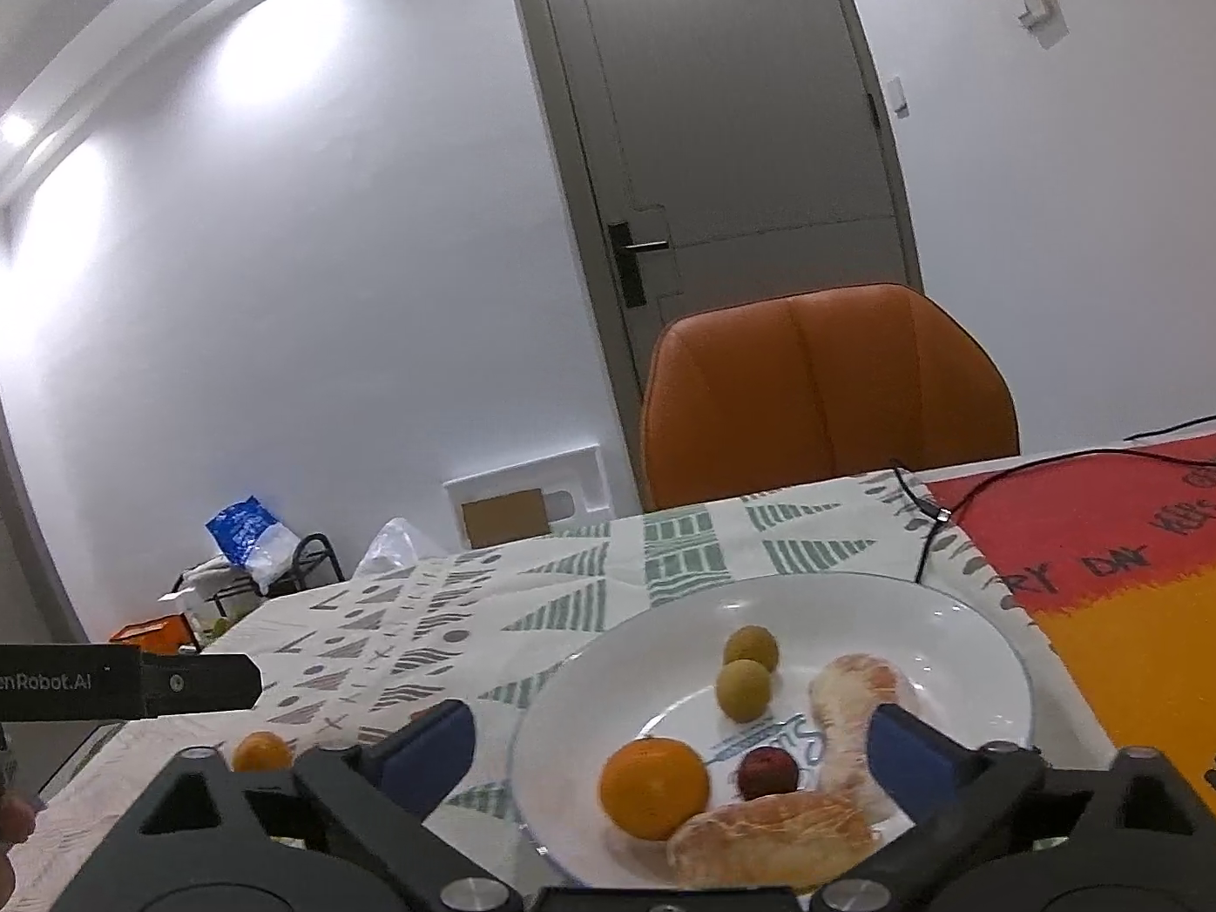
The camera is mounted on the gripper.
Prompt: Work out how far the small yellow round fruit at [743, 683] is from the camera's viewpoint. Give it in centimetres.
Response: 28.7 centimetres.

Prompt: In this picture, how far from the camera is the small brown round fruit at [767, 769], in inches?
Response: I'd say 9.2 inches.

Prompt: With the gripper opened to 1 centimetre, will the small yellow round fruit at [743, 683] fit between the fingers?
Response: No

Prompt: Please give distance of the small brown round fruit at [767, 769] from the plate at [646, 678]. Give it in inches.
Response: It comes to 3.8 inches.

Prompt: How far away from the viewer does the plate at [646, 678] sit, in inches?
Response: Estimated at 12.4 inches.

